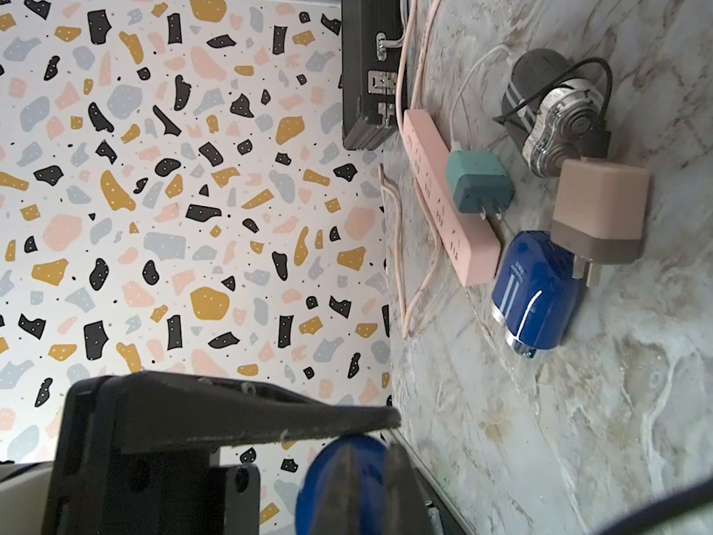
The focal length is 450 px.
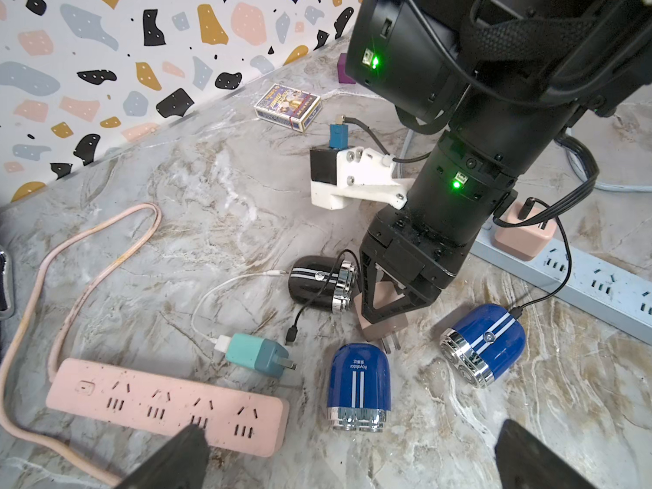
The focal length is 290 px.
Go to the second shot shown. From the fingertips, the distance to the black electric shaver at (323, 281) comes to eight inches.
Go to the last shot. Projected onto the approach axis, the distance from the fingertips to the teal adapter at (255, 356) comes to five inches.
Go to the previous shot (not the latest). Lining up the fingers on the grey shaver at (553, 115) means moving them four inches to the right and one inch up.
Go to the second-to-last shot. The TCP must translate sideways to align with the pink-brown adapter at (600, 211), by four inches to the right.
